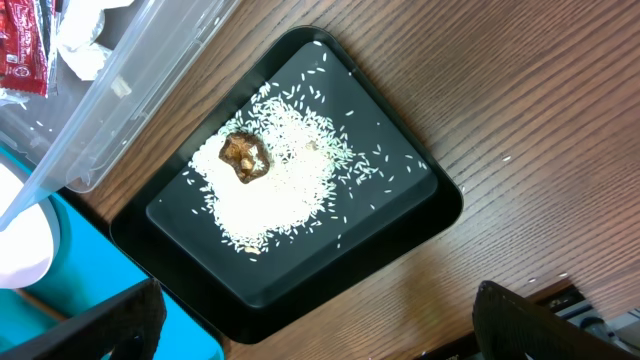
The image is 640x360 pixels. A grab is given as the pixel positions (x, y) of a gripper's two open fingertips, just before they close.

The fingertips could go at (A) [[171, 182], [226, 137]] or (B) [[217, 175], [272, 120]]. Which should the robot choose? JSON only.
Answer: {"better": "B", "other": "finger_hits_object"}

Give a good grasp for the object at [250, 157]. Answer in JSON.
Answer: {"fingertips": [[232, 172], [267, 134]]}

